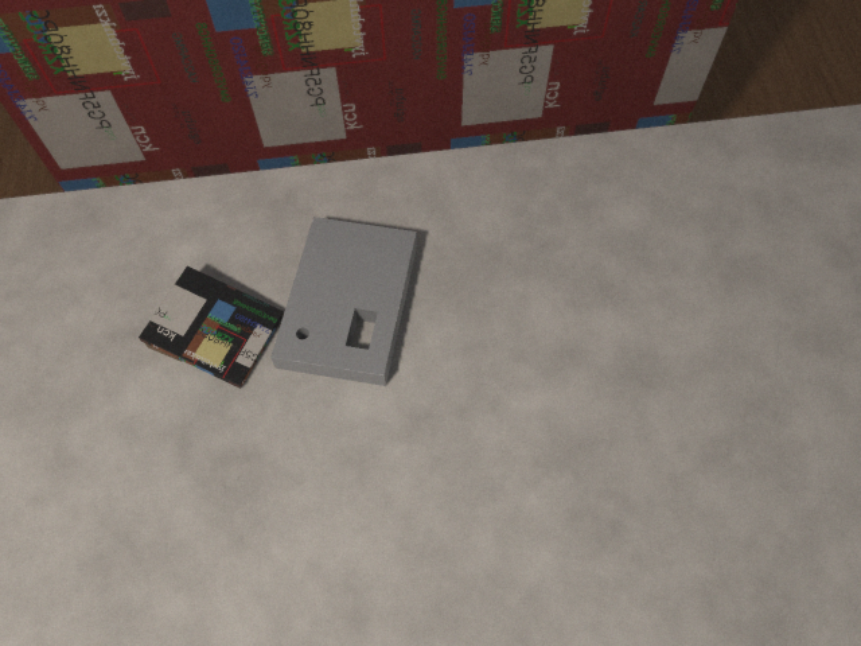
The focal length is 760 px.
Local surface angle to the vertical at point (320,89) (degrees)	0°
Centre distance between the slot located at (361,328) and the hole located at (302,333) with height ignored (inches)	2 in
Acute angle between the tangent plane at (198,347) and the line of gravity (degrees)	80°
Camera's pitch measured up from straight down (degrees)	28°
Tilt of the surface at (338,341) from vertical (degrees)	89°
